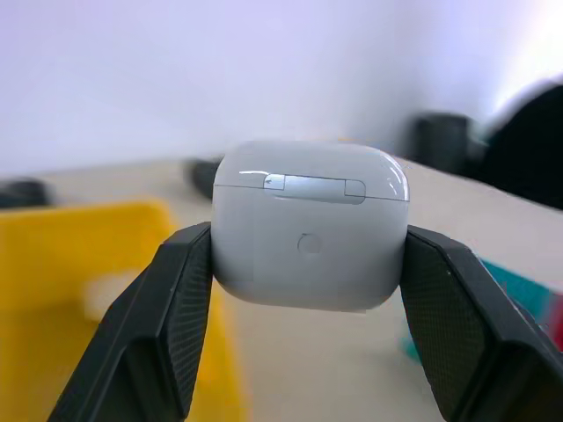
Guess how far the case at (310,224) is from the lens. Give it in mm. About 88 mm
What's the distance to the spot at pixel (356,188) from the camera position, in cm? About 8.8 cm
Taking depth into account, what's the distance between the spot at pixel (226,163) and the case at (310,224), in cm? About 2.7 cm
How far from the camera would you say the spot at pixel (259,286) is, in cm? About 9.1 cm
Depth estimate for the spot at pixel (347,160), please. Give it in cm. About 8.9 cm
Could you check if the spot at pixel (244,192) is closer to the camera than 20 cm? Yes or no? Yes
